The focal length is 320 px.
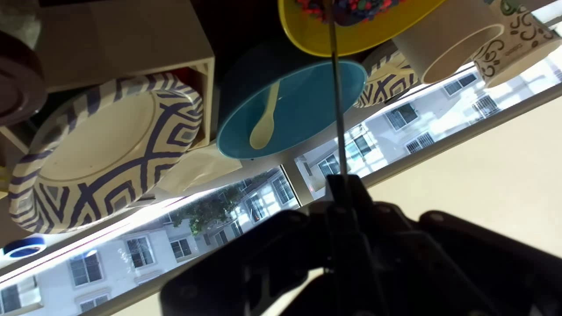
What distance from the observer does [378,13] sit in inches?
10.95

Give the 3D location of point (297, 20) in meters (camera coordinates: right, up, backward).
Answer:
(0.011, 0.103, -0.239)

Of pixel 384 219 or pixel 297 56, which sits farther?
pixel 297 56

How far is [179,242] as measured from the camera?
117.8 centimetres

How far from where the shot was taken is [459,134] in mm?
1052

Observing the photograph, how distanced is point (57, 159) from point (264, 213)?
97.8 centimetres

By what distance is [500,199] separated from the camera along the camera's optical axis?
0.990 metres

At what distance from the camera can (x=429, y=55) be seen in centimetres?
28.4

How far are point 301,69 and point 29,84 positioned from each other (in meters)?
0.190

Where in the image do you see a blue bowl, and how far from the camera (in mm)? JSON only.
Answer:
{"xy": [304, 111], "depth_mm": 420}

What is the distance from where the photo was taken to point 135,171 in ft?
0.979

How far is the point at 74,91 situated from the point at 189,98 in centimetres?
7.7

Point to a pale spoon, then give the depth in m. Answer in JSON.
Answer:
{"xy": [266, 120], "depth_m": 0.383}

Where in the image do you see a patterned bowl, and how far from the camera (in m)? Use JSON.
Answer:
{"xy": [106, 149], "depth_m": 0.276}

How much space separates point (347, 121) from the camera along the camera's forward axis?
0.642m

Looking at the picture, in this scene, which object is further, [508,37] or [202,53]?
[508,37]

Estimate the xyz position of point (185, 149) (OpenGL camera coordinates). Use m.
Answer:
(-0.092, 0.010, -0.305)

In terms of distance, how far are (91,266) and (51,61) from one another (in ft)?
3.909

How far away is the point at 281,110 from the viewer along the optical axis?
42.1cm

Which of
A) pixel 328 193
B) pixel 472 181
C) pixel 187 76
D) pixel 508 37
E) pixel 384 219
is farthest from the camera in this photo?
pixel 472 181
